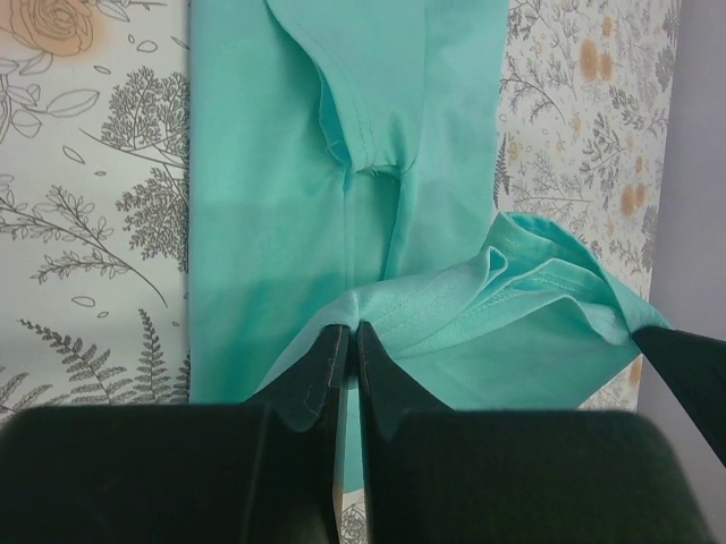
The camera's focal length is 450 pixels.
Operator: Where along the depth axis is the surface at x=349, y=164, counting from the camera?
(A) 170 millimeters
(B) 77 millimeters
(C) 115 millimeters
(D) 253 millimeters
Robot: (D)
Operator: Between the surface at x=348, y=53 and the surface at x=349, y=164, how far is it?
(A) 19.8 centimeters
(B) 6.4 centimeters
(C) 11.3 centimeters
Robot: (B)
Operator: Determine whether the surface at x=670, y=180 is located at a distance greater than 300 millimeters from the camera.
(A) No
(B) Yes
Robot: (B)
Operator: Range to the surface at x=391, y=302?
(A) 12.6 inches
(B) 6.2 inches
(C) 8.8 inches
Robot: (B)
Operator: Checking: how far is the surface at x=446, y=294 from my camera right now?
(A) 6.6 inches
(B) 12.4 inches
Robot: (A)
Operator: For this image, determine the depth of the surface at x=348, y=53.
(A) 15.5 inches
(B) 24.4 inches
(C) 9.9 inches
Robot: (C)
